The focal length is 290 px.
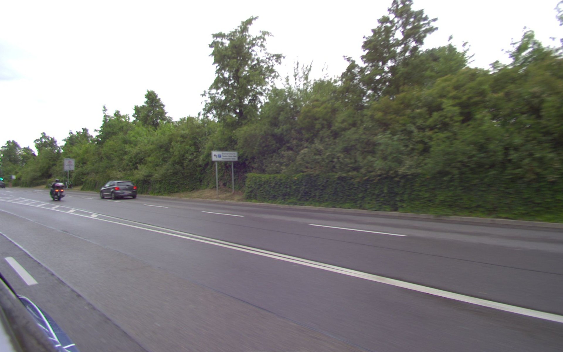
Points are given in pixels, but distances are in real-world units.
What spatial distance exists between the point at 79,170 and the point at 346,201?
145 feet

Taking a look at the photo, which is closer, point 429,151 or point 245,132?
point 429,151

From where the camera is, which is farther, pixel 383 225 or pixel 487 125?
pixel 487 125

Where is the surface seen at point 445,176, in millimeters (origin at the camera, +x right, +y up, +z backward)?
(5833, -39, -10153)

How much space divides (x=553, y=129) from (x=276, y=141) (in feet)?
44.4

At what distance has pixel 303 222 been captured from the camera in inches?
387

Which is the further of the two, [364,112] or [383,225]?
[364,112]

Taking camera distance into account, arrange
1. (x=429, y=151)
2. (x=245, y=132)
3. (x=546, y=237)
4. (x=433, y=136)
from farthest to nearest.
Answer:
(x=245, y=132)
(x=429, y=151)
(x=433, y=136)
(x=546, y=237)

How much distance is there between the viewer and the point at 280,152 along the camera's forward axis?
17.3 m

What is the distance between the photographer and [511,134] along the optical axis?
9.29 meters

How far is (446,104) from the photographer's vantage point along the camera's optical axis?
10031 millimetres

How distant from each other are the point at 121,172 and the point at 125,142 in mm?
4443

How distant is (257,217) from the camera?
1135cm

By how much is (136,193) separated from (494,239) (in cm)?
2096

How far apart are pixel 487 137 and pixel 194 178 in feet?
63.7

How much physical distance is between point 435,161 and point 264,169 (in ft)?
30.0

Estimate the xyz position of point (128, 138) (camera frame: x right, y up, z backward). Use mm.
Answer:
(-18768, 4545, -36968)

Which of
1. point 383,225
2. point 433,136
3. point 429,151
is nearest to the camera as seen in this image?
point 383,225

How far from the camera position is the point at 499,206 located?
901 cm

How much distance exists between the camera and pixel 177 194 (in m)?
23.2

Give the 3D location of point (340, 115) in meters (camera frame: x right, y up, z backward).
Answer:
(3.26, 2.97, -14.95)

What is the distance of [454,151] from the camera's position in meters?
9.93

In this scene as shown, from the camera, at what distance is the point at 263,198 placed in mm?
15849
